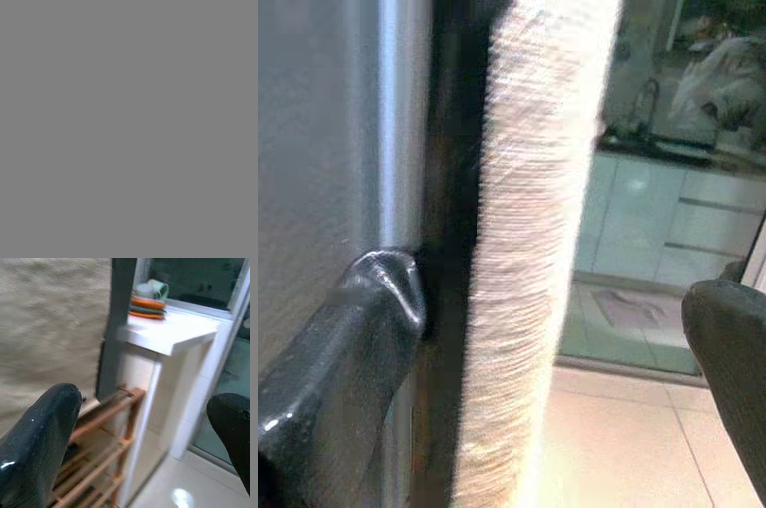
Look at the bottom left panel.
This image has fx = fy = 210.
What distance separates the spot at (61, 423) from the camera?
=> 7.8 centimetres.
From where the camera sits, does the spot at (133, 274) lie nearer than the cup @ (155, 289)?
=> Yes.
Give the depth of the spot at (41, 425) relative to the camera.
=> 6.4 centimetres.
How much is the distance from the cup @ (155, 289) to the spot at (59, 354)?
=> 65.1 centimetres.
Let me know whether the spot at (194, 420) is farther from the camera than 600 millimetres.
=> Yes.
